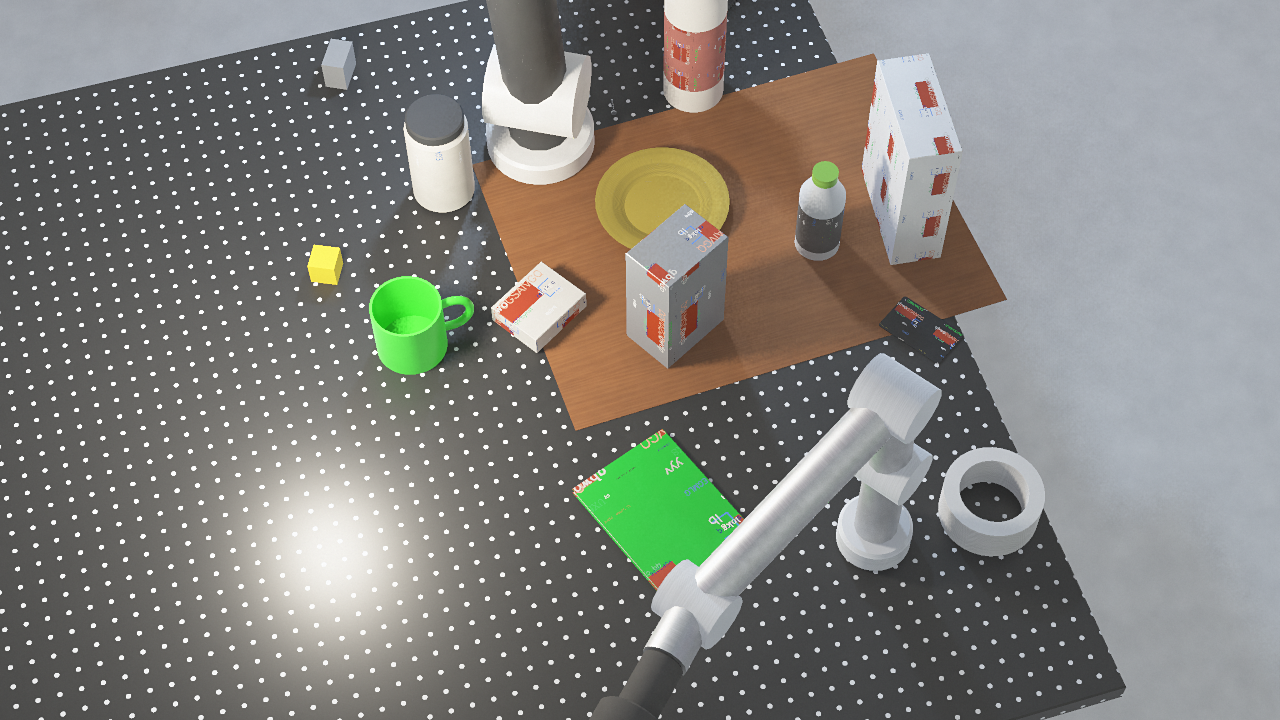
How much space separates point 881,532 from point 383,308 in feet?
2.071

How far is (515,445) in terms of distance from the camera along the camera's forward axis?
2.319m

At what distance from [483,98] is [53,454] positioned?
64.2 cm

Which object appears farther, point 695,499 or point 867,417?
point 695,499

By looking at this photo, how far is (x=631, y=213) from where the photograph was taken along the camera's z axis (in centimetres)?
248.6

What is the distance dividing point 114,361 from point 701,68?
0.783 meters

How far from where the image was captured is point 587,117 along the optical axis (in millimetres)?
2527

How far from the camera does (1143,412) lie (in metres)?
3.270

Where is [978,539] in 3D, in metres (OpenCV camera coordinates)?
(0.366, 0.194, 2.217)

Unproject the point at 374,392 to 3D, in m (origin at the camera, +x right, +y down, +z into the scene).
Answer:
(-0.305, 0.037, 2.357)

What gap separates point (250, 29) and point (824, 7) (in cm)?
104.1

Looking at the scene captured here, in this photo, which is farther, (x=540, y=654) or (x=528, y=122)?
(x=528, y=122)

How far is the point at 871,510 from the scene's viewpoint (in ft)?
7.073

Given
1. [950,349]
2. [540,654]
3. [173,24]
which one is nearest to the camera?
[540,654]

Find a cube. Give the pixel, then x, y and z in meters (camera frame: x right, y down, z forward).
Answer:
[325, 264], at (-0.370, -0.112, 2.414)

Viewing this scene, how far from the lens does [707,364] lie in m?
2.375

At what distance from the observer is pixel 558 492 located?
2.286m

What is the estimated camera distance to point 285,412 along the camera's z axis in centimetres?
234.3
